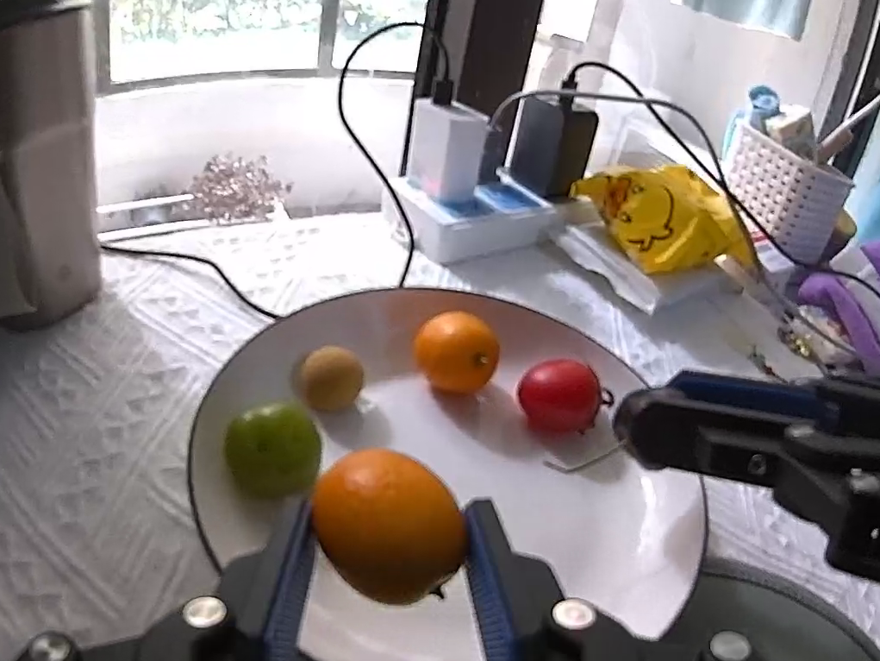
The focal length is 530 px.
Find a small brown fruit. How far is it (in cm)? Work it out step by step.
Location: (333, 379)
Edges: (311, 352), (347, 408)
Apparent span = sqrt((347 - 311)^2 + (408 - 352)^2) = 67 px
Real span: about 2.5 cm
Depth = focal length * real span / apparent span = 530 * 2.5 / 67 = 19.8 cm
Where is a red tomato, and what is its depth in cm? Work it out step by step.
Location: (558, 396)
Edges: (561, 359), (561, 432)
Apparent span = 432 - 359 = 73 px
Real span: about 2.9 cm
Depth = focal length * real span / apparent span = 530 * 2.9 / 73 = 21.1 cm
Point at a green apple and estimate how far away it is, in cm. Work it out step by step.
Location: (272, 450)
Edges: (222, 451), (321, 451)
Apparent span = 321 - 222 = 99 px
Real span: about 3.2 cm
Depth = focal length * real span / apparent span = 530 * 3.2 / 99 = 17.1 cm
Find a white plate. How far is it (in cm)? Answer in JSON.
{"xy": [639, 569], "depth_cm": 15.5}
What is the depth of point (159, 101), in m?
1.377
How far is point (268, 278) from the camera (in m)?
0.277
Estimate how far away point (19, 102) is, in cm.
15.0
